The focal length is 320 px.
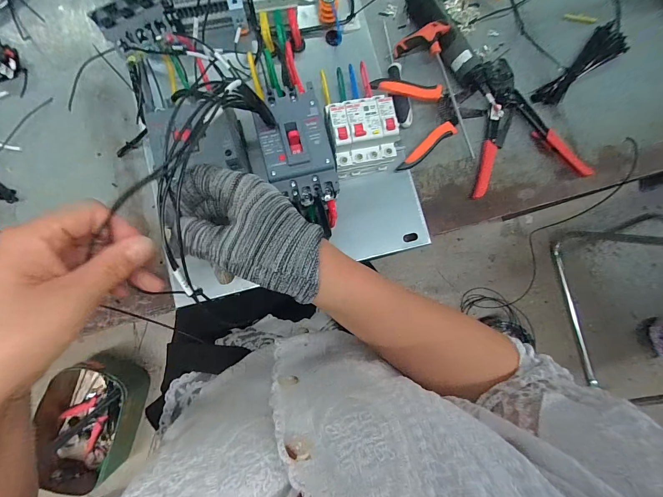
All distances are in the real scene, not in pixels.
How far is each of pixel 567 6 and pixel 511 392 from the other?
570 millimetres

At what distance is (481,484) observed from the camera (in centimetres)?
15.2

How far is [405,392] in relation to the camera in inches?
8.11

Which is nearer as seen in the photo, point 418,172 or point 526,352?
point 526,352

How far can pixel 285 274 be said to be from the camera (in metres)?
0.213

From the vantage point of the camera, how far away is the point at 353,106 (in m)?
0.359

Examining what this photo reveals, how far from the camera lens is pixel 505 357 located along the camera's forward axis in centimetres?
28.2

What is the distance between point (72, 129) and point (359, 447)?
0.504 metres

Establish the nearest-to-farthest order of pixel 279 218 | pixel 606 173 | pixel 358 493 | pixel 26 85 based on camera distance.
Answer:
pixel 358 493, pixel 279 218, pixel 26 85, pixel 606 173

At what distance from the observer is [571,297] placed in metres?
1.181

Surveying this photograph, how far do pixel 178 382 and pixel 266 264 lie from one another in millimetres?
272

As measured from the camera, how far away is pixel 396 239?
0.421 meters

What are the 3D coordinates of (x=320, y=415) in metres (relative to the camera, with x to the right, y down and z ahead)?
(-0.007, 0.105, 0.200)

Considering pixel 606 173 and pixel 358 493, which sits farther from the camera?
pixel 606 173

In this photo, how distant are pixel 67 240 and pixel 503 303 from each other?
115.4 centimetres

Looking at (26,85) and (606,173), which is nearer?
(26,85)

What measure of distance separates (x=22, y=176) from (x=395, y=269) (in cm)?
97.3

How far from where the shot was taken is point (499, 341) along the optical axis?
29.2 centimetres

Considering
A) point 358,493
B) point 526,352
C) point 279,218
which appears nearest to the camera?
point 358,493

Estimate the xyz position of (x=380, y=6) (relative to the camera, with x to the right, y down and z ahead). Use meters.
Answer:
(0.072, -0.353, 0.469)

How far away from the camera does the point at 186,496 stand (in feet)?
0.513

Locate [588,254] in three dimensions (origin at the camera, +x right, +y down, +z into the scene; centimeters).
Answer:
(99.8, 2.5, 124.8)

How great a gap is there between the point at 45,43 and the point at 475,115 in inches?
23.80
